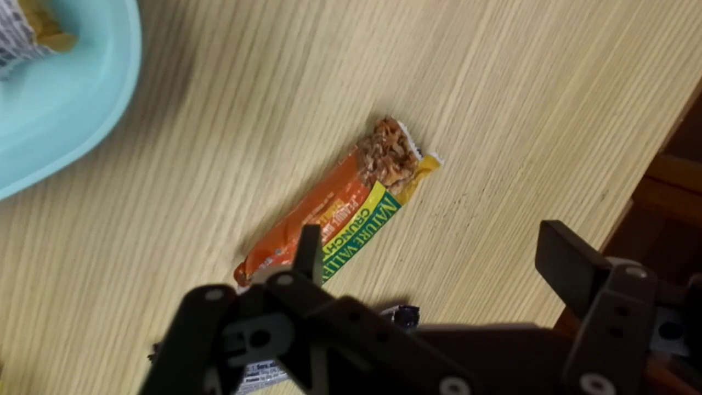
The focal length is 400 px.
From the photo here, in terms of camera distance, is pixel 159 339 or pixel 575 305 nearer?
pixel 575 305

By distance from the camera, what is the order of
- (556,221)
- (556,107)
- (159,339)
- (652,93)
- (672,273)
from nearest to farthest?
(556,221) → (159,339) → (556,107) → (652,93) → (672,273)

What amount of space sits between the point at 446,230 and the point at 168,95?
0.609 feet

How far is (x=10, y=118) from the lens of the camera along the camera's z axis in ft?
0.570

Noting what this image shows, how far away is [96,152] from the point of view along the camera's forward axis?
0.626ft

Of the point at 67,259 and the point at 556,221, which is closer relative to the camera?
the point at 556,221

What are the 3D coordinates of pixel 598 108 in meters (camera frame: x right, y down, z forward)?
(0.167, -0.058, 0.275)

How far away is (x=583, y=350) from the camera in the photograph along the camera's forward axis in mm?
76

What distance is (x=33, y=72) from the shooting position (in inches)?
6.72

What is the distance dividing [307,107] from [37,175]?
121 mm

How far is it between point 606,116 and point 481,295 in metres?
0.155

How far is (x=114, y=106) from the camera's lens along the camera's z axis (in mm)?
159

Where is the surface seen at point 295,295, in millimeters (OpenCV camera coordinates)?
(-15, 27, 104)

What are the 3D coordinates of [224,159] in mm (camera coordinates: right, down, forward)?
(-68, -17, 210)

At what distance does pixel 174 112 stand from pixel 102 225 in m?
0.069

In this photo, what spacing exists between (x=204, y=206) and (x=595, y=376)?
19.3 cm

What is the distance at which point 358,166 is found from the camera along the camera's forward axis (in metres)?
0.213

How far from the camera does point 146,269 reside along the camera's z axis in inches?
8.57

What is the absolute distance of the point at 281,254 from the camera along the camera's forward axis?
0.694 feet

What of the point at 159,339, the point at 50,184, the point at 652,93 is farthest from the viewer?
the point at 652,93

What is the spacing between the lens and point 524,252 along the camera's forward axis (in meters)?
0.301

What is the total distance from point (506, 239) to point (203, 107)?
22.1 centimetres

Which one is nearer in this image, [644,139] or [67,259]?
[67,259]
